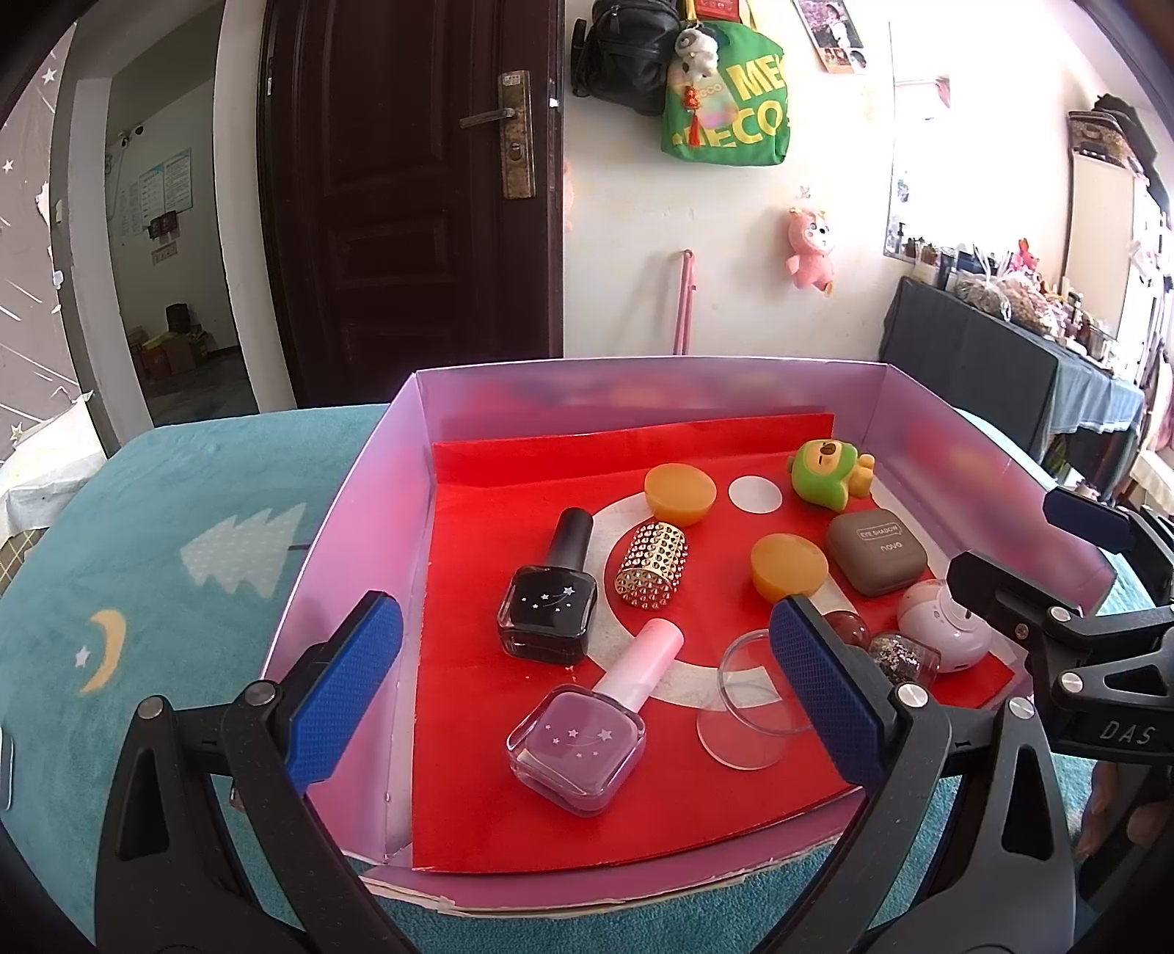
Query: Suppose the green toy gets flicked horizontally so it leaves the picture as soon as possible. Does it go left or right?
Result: Right.
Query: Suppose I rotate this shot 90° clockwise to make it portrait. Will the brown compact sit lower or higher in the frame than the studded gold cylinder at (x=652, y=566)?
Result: Lower.
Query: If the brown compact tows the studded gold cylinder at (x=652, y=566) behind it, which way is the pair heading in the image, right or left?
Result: Right.
